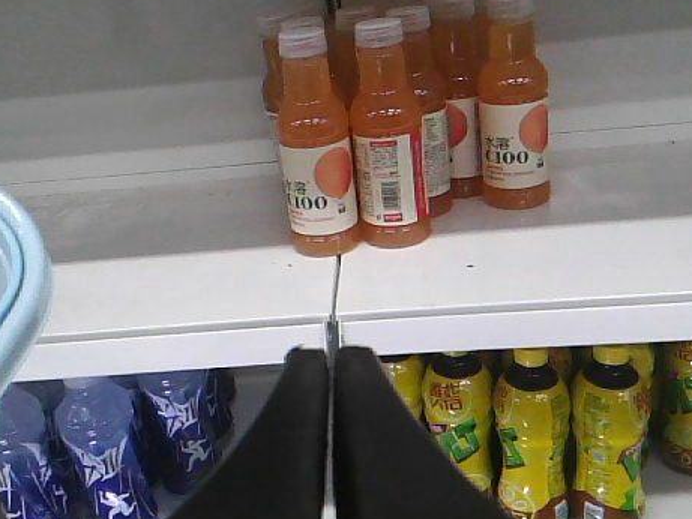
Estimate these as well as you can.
The depth of the spot at <422, 486> is 3.1 inches.
Along the camera's viewing axis, the spot at <150, 234> is 29.9 inches out.
Straight-line distance, the spot at <361, 126> to the spot at <128, 408>: 14.2 inches.
From the lens, the spot at <128, 408> is about 29.1 inches away.
As far as I can tell, the spot at <545, 108> is 27.0 inches from the camera.
Measured from the camera, the spot at <361, 126> is 24.8 inches away.
The estimated depth of the spot at <520, 113> from the camera is 26.6 inches.
Taking depth into account, the spot at <520, 113> and the spot at <422, 486> are 25.0 inches apart.
